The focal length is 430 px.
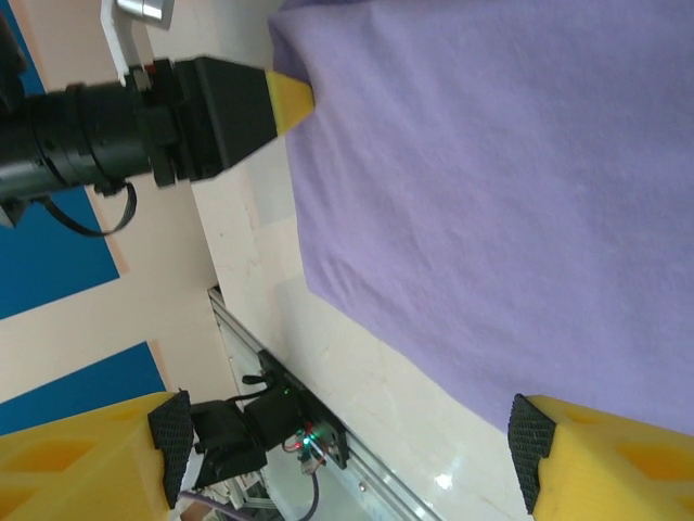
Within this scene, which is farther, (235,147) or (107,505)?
(235,147)

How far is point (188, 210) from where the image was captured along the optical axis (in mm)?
700

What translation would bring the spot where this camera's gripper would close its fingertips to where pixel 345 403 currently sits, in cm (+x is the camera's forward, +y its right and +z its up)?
(34.0, -0.1, -11.2)

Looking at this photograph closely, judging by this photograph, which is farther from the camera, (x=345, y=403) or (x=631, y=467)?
(x=345, y=403)

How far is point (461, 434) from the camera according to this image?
0.936ft

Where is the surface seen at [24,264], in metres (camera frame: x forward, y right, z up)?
(0.587, -0.446, -0.005)

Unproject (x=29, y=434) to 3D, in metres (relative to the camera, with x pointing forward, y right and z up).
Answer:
(0.070, -0.053, -0.029)

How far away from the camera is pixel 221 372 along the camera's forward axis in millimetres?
834

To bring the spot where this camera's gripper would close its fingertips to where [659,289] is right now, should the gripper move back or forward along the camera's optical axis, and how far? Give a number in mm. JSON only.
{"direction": "forward", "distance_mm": 57}

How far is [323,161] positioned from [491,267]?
0.135 m

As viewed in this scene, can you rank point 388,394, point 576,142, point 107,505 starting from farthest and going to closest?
point 388,394 > point 576,142 > point 107,505

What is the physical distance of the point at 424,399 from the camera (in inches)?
12.11

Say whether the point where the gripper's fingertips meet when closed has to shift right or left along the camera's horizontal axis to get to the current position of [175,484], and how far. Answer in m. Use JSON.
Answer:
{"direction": "left", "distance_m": 0.036}

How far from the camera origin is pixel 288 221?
389mm

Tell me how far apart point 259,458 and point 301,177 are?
0.344 metres

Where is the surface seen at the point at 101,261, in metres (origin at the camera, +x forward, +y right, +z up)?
(0.644, -0.371, -0.001)

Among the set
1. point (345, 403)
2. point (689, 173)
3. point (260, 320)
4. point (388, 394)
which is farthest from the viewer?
point (260, 320)

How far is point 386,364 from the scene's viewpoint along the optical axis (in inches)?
13.16

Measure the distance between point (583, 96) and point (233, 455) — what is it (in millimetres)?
465

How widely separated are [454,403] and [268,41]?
11.24 inches

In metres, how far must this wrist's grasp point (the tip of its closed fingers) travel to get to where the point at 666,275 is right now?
0.127

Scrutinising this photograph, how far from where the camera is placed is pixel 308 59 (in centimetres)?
26.0

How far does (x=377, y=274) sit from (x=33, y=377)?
0.611m

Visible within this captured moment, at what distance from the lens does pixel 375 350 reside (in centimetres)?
34.1

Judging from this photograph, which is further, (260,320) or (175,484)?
(260,320)

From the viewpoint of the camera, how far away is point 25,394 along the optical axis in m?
0.626

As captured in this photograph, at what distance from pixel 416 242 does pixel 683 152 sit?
13.4 cm
